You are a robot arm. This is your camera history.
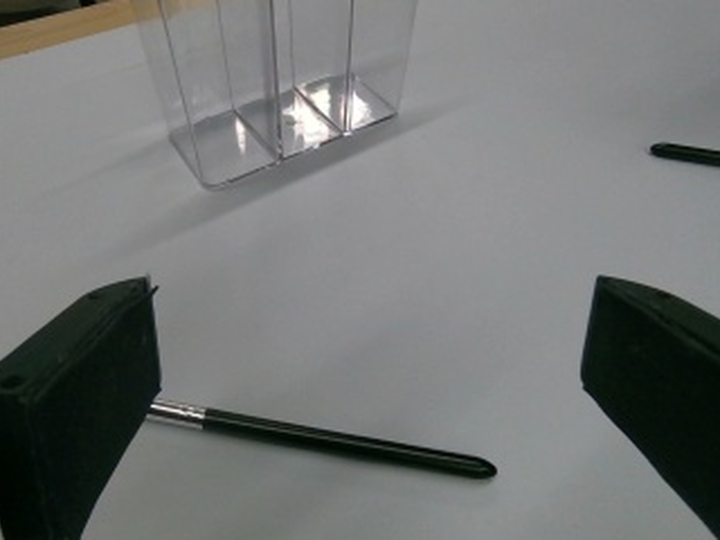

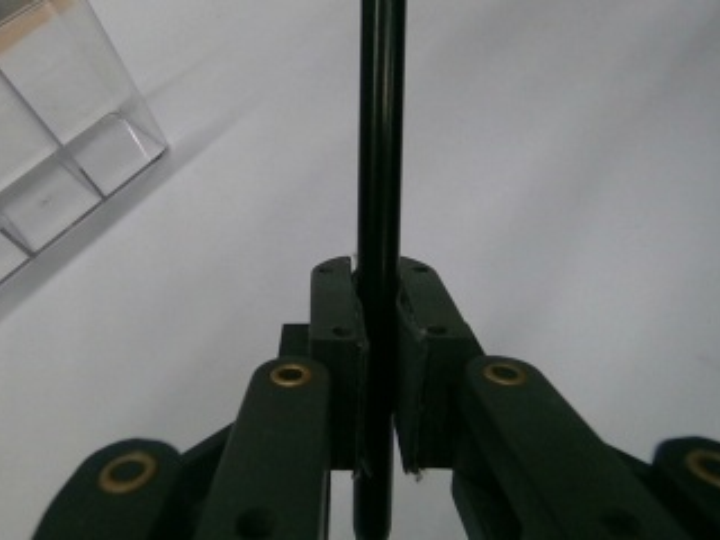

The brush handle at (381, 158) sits 7.4 cm from the camera.
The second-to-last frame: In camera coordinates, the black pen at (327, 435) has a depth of 17.2 cm.
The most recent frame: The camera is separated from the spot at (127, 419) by 16.9 cm.
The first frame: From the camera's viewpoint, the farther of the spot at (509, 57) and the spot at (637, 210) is the spot at (509, 57).
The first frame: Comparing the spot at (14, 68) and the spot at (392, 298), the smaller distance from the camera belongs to the spot at (392, 298).
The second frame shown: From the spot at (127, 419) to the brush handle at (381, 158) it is 14.7 cm.
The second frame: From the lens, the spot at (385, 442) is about 9.1 cm away.
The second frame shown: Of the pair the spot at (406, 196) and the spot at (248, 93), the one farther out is the spot at (248, 93).
